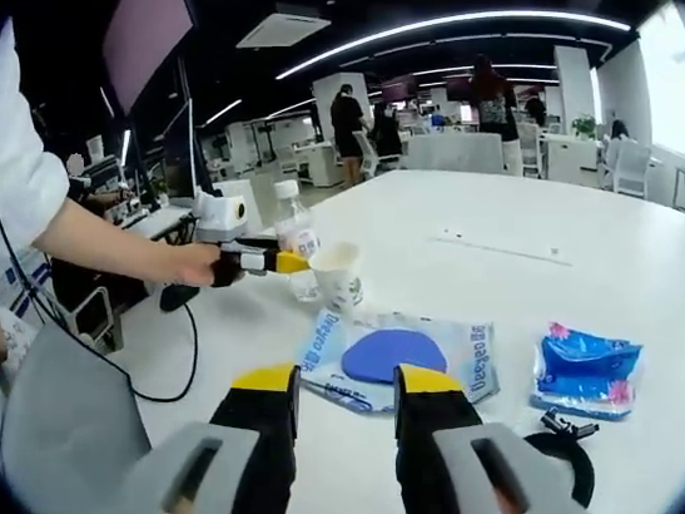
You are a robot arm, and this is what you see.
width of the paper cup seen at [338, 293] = 51 mm
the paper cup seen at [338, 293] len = 93 mm
